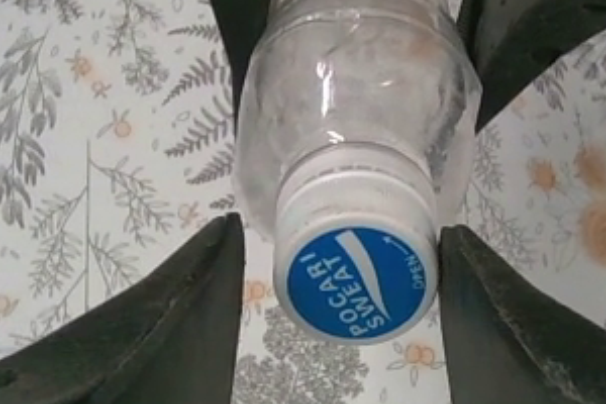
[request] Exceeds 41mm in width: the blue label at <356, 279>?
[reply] no
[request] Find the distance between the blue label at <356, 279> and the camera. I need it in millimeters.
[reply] 141mm
